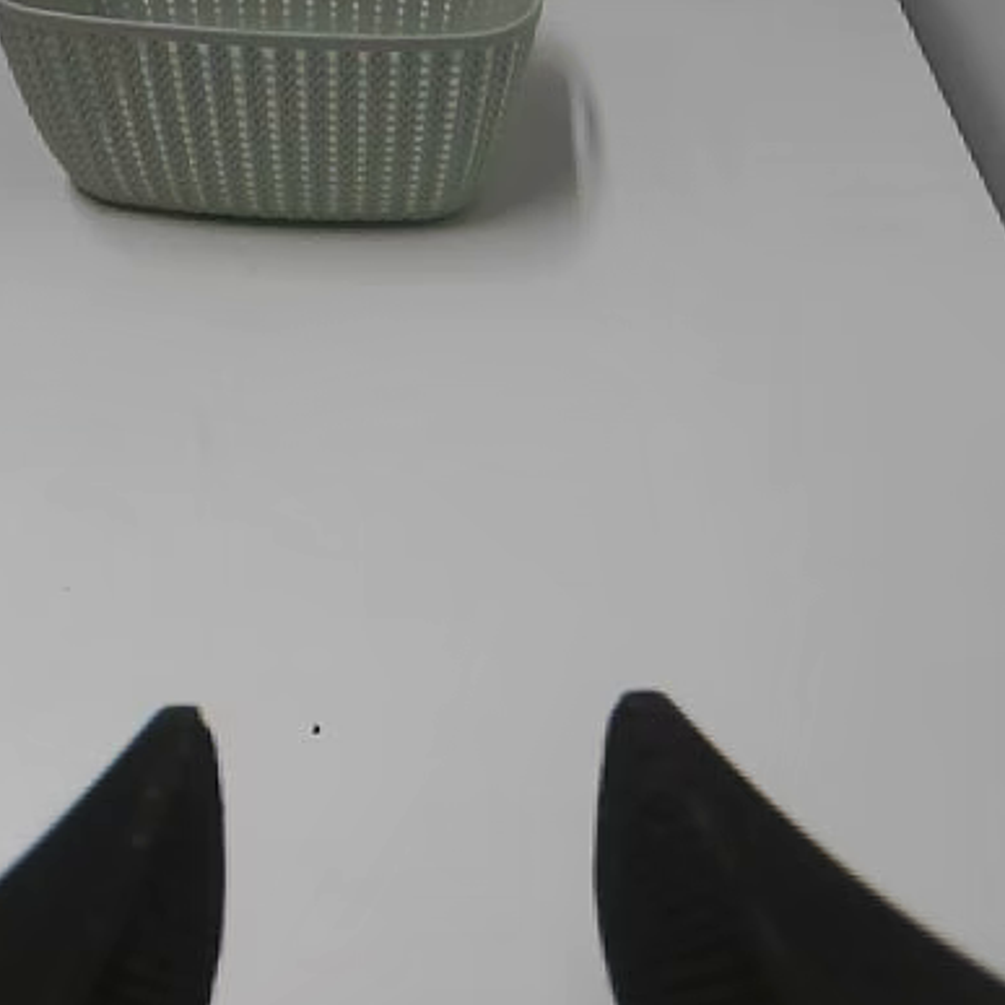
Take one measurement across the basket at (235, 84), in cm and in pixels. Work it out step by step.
Real span ≈ 18.1 cm
Opposite edges: (19, 86), (512, 86)
Span in the image = 512 − 19 = 493 px
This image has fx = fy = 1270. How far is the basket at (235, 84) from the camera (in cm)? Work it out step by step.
Distance from the camera = focal length × real span / span in the image = 1270 × 18.1 / 493 = 46.6 cm
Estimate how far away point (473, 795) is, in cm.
36.2
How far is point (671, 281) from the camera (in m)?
0.498
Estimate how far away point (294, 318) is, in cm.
48.0
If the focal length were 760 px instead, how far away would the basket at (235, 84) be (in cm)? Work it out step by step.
Distance from the camera = focal length × real span / span in the image = 760 × 18.1 / 493 = 27.9 cm
